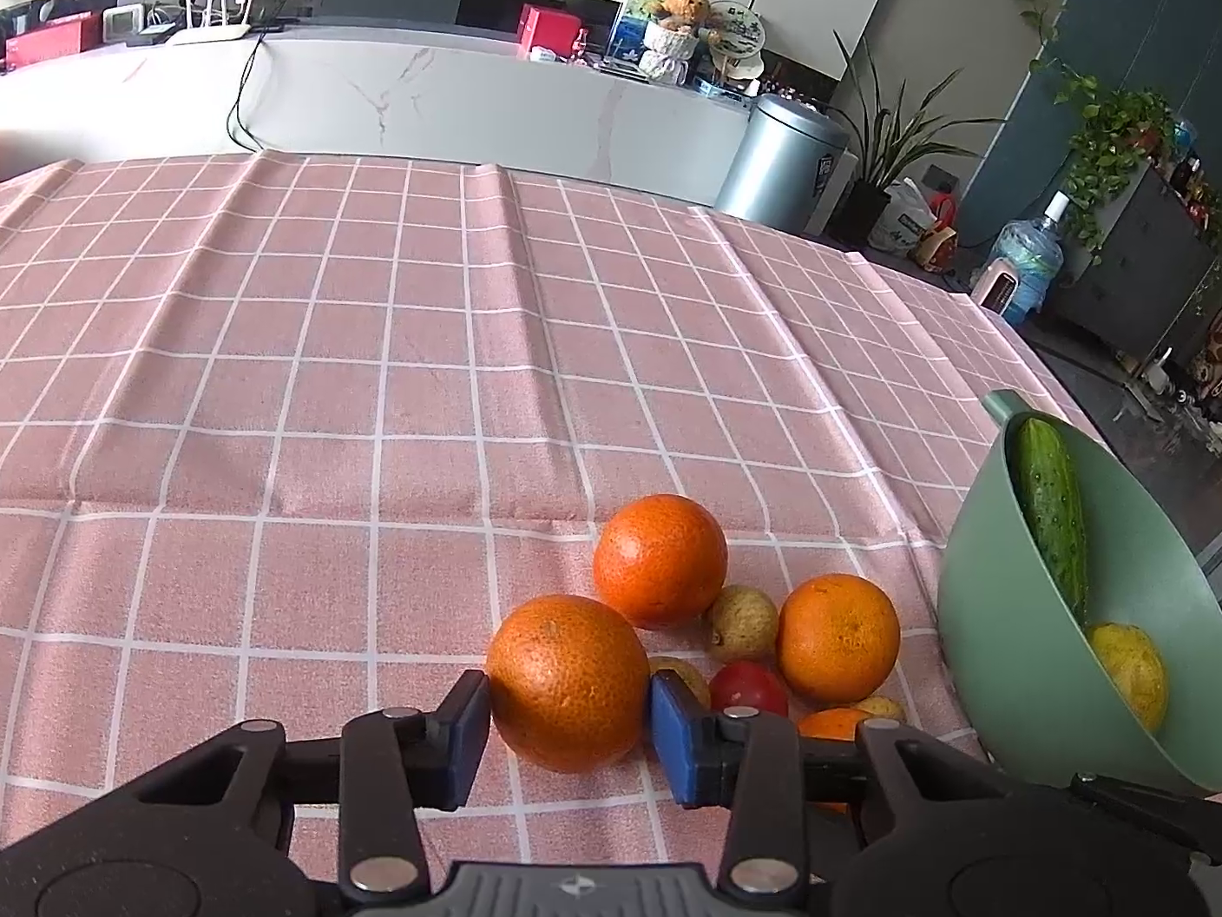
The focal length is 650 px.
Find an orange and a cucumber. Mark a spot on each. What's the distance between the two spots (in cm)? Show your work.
Orange: pixel (565, 663), depth: about 14.1 cm
Cucumber: pixel (1047, 487), depth: about 22.4 cm
Offset across the image: about 21.1 cm
Depth offset = 22.4 - 14.1 = 8.3 cm
Total distance = sqrt(offset across the image^2 + depth offset^2) = sqrt(21.1^2 + 8.3^2) = 22.7 cm
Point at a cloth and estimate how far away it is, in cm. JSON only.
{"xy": [227, 439], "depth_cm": 21.5}
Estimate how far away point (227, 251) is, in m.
0.289
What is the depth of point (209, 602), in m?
0.174
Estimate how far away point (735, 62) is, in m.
1.420
